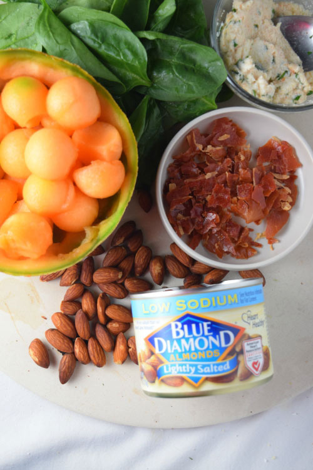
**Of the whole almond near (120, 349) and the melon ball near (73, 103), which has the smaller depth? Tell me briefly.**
The melon ball is closest.

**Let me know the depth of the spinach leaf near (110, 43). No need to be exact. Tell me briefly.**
Somewhere near 39cm.

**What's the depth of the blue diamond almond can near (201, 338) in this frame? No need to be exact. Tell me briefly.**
Estimated at 40cm.

